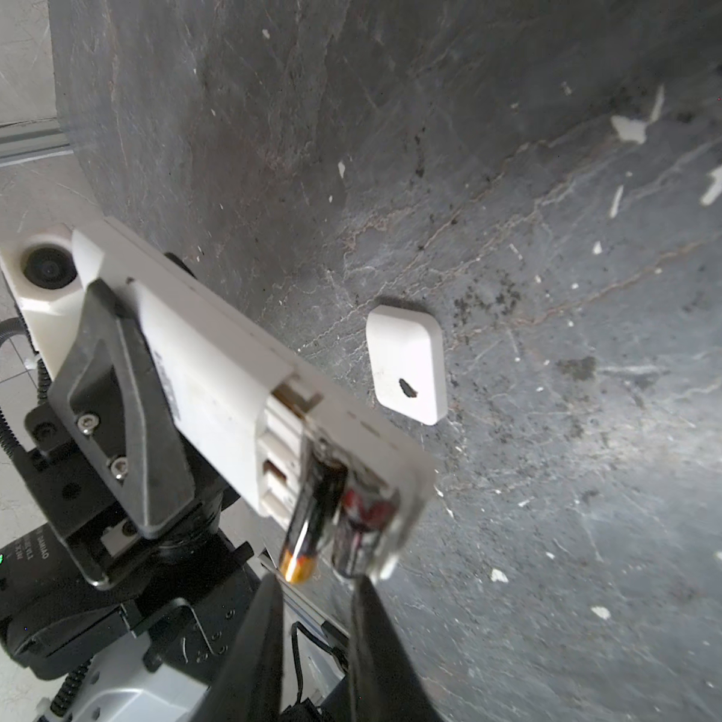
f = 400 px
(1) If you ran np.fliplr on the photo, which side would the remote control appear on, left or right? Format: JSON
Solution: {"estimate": "right"}
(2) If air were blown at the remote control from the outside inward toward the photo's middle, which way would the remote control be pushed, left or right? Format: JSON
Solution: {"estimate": "right"}
